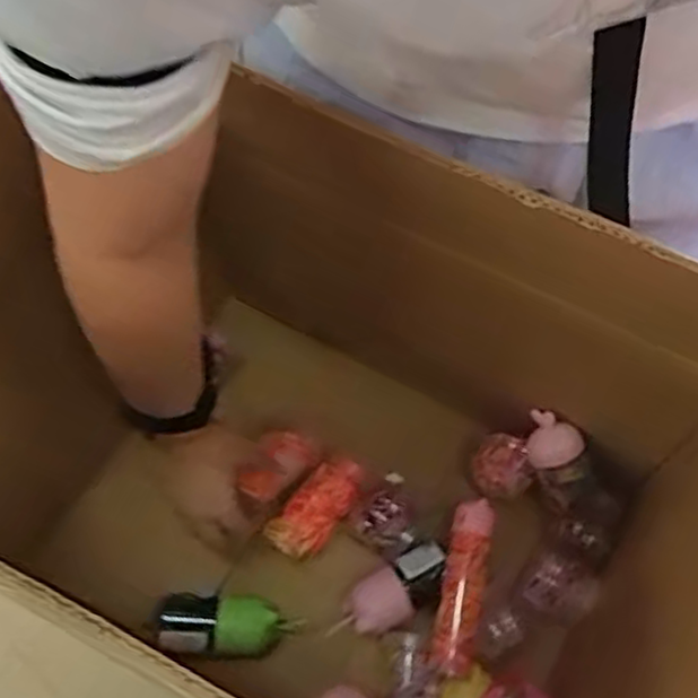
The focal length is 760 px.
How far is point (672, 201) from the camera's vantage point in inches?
22.14

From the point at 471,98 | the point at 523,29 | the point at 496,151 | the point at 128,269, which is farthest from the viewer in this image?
the point at 496,151

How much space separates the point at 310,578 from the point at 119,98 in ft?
1.94

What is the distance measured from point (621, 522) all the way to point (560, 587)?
0.284 ft

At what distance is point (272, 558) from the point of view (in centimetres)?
77.8

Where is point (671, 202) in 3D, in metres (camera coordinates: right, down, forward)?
(0.249, -0.113, 0.563)

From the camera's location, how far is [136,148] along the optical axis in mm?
309

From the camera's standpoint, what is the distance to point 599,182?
0.46 meters

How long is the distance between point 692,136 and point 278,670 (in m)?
0.58

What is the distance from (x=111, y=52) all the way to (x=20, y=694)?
165.7cm

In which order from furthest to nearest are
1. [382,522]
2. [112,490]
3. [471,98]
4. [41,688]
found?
[41,688], [112,490], [382,522], [471,98]

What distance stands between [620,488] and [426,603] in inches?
8.65

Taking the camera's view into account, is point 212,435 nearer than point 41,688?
Yes

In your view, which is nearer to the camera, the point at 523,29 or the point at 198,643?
the point at 523,29

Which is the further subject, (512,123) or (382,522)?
(382,522)

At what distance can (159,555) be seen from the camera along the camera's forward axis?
857mm

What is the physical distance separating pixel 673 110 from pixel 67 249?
375 millimetres

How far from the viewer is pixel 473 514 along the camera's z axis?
2.241 ft

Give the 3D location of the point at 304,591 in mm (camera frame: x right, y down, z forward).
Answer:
(-44, 248, 775)

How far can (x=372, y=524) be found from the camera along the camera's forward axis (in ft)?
2.41

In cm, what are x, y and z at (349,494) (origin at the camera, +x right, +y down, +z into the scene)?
(0.2, 14.8, 76.7)

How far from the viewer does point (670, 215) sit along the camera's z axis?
0.57 metres

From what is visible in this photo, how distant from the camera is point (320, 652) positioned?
71.4cm
